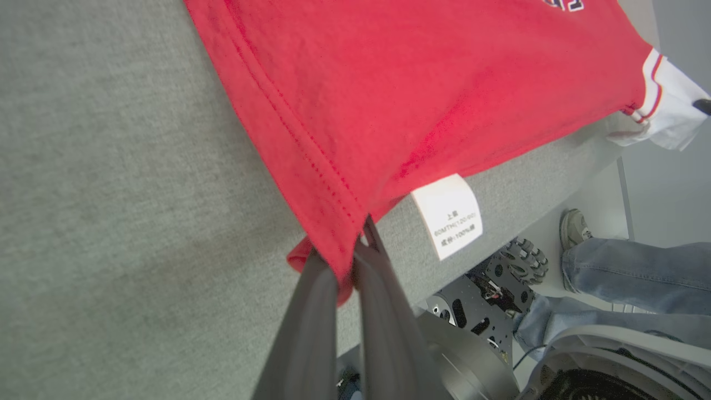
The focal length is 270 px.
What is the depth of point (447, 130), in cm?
16.0
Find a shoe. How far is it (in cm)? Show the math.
Pixel: (574, 228)
Opposite edges: (564, 212), (578, 244)
Apparent size = sqrt((578 - 564)^2 + (244 - 212)^2) = 35 px
Actual size: about 16.2 cm
Depth = focal length * actual size / apparent size = 270 * 16.2 / 35 = 125.0 cm
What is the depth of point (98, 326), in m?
0.11
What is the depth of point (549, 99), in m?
0.20
